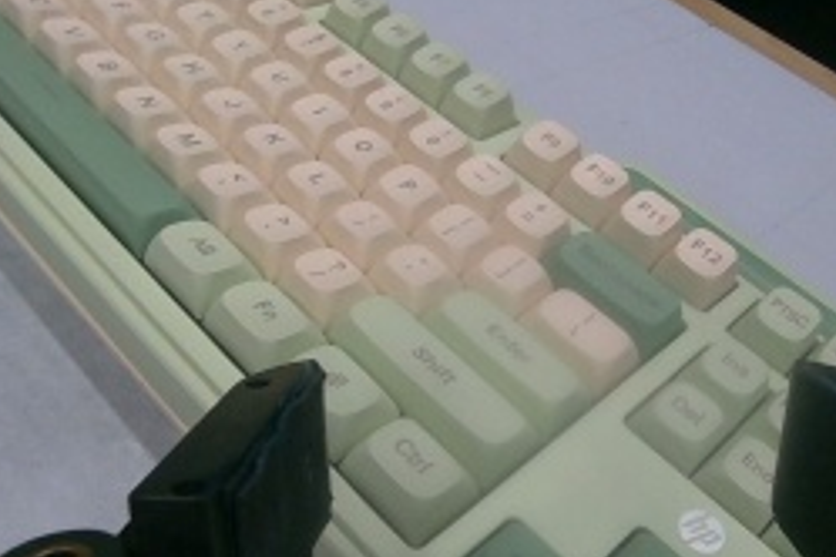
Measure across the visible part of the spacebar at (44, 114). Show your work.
Real span ≈ 1.7 cm
Opposite edges: (24, 135), (71, 87)
Span in pixels = √((71 - 24)² + (135 - 87)²) = 67 px
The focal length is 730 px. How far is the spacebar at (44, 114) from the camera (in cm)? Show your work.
Distance from the camera = focal length · real span / span in pixels = 730 · 1.7 / 67 = 18.5 cm
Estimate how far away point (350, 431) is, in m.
0.14
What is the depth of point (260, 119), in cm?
20.0
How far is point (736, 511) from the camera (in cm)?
15.7
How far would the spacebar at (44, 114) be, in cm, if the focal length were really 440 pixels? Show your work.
Distance from the camera = focal length · real span / span in pixels = 440 · 1.7 / 67 = 11.2 cm
